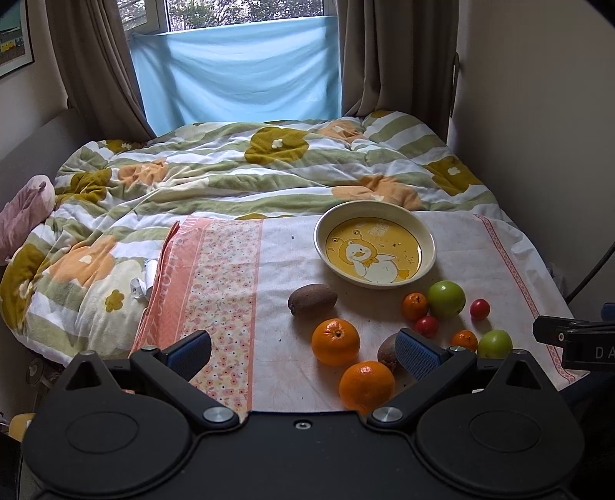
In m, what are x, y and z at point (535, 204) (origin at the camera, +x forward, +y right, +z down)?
(0.799, 0.876, -0.238)

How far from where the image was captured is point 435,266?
0.44 metres

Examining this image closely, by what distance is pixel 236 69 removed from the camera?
126.7 centimetres

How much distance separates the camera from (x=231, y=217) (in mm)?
860

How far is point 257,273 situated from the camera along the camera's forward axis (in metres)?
0.45

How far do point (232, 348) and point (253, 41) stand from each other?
153.6 centimetres

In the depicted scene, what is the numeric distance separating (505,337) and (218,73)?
1.68 meters

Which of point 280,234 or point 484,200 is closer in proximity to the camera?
point 280,234

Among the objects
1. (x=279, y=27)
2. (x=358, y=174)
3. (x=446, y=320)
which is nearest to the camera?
(x=446, y=320)

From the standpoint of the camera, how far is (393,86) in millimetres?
1114

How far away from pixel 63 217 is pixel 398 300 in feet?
3.66

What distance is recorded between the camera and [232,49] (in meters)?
1.18

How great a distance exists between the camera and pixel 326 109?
4.823 feet

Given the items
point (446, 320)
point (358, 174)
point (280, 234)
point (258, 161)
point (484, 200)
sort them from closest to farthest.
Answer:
1. point (446, 320)
2. point (280, 234)
3. point (484, 200)
4. point (358, 174)
5. point (258, 161)

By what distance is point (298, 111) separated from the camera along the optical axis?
1466mm

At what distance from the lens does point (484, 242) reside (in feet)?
1.56

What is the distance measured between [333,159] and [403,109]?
637 millimetres

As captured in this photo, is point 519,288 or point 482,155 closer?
point 519,288

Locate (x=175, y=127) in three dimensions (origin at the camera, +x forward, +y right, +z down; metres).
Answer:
(1.467, -0.777, -0.843)

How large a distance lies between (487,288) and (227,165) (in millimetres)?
950

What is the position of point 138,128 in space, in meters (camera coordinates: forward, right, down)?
(1.294, -0.936, -0.788)

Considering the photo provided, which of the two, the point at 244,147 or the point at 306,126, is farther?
the point at 306,126

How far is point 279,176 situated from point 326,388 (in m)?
0.78
